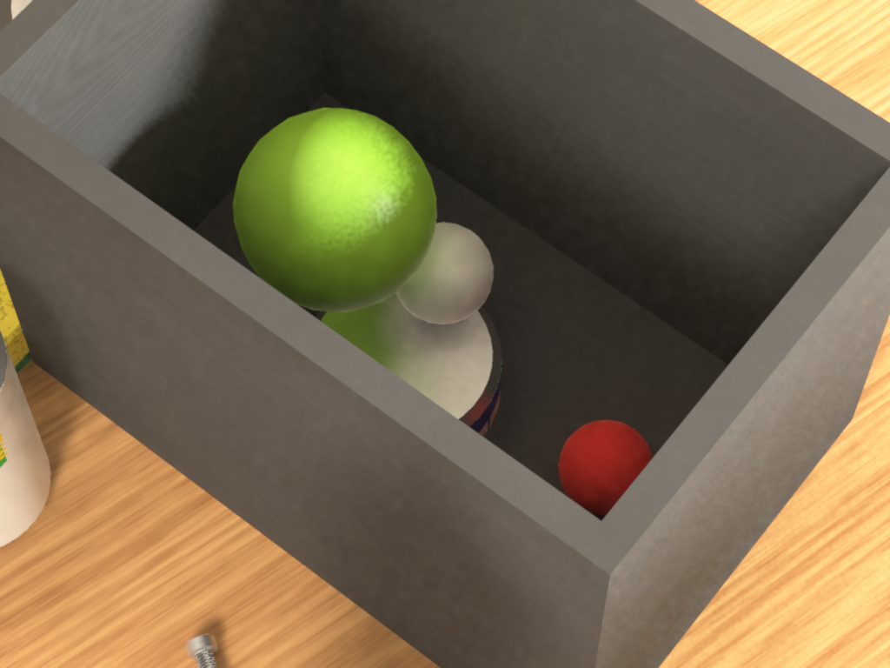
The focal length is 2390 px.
Q: Give the 3D distance separating point (204,32) and the ball at (449,277).
A: 142 mm
Q: Give the 3D distance separating point (275,116) and point (859,121).
A: 324 mm
Q: Give the 3D distance separating point (288,373) and point (329,291).
A: 116 mm
Q: Give the 3D distance separating point (780,282) and point (113,29).
A: 283 mm
Q: Range to point (859,121)?
A: 853 mm
Q: I want to know how far the ball at (449,277) is from the camera.
A: 987 mm
